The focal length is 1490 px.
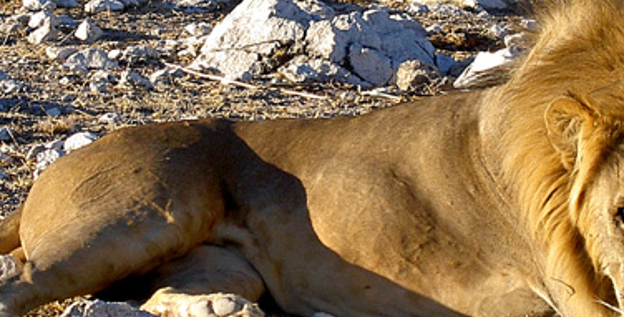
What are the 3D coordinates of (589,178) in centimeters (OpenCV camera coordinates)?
(76, 5, 404)

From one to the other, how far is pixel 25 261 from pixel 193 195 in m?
0.59

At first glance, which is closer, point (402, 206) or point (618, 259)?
point (618, 259)

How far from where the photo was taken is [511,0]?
9.56 meters

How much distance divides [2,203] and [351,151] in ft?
5.79

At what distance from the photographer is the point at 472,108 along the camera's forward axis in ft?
15.8

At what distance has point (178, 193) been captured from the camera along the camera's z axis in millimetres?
4905

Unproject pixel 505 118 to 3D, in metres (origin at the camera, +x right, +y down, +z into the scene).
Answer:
(0.59, -0.12, 4.51)

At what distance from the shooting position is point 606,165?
3.98 m

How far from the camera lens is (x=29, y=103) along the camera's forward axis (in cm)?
748

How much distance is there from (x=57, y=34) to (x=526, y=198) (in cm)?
495

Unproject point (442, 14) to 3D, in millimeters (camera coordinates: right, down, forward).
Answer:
(821, -909, 9346)

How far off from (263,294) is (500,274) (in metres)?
0.82

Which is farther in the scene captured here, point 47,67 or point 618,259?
point 47,67

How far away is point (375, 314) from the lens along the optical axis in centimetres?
476

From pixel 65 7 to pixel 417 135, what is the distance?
4.92 meters

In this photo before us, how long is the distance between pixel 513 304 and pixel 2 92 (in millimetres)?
3864

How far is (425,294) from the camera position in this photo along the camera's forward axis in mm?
4684

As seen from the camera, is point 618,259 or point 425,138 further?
point 425,138

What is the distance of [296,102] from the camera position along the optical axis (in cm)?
765

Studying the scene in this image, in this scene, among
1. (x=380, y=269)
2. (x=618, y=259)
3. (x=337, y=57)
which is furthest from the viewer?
(x=337, y=57)

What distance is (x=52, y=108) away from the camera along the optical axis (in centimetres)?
739

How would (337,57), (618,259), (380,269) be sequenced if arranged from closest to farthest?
1. (618,259)
2. (380,269)
3. (337,57)
